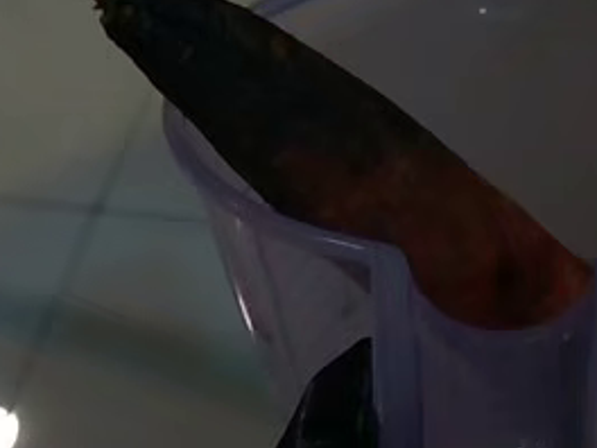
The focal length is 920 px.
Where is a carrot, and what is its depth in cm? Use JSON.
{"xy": [324, 159], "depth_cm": 10.9}
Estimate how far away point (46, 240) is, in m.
0.945
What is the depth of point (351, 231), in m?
0.108
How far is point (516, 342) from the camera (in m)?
0.089
